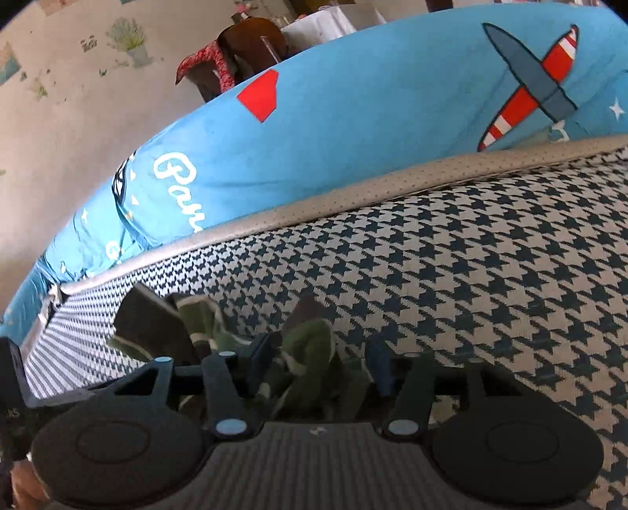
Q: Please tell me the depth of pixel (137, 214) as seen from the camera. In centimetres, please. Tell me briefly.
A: Somewhere near 44.4 cm.
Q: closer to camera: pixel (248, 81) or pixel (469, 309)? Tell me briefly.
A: Going with pixel (469, 309).
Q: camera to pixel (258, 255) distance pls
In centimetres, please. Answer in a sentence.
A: It's about 31.6 cm away.
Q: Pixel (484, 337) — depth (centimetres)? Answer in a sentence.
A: It's 15.1 cm away.
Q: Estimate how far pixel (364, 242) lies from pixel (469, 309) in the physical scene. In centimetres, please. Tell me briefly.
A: 11.4 cm
